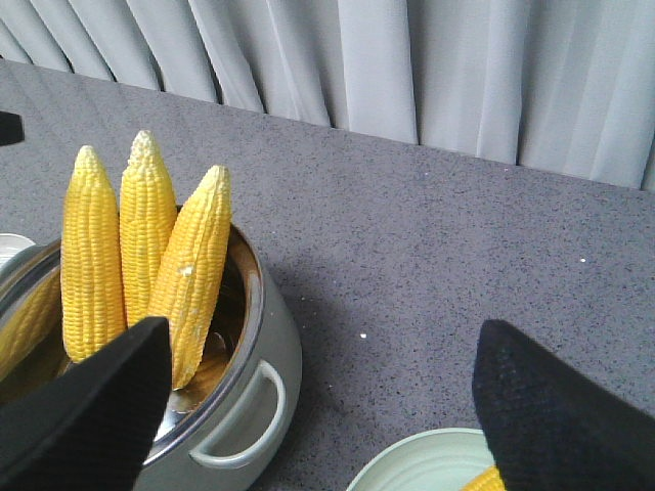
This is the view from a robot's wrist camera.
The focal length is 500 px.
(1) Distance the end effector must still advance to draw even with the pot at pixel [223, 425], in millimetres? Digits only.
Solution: 150
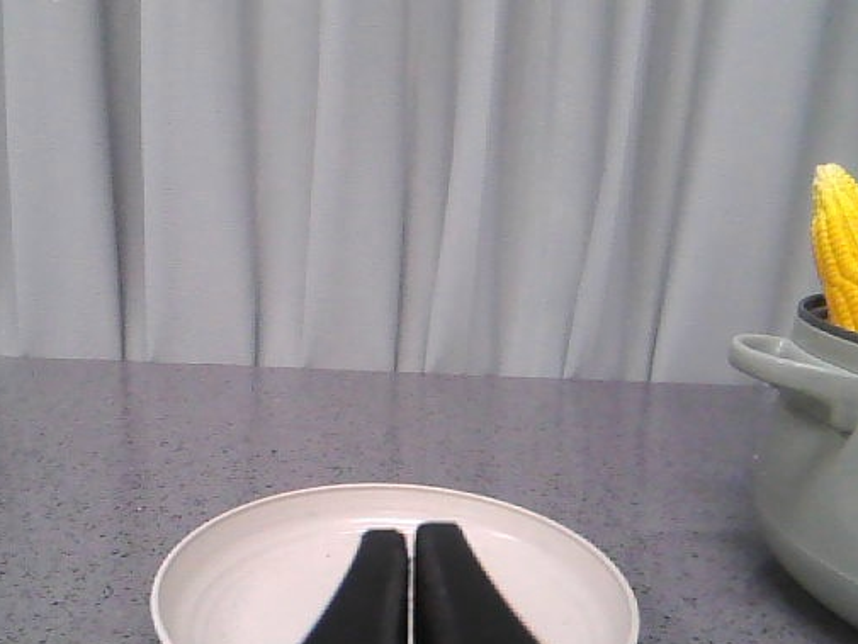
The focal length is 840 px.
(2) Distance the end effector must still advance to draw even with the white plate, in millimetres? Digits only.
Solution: 209
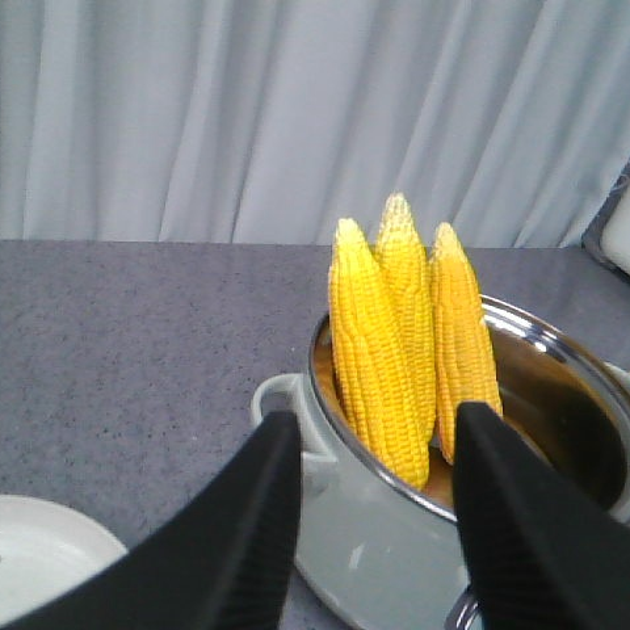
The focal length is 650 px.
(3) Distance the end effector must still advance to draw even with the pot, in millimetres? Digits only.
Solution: 176
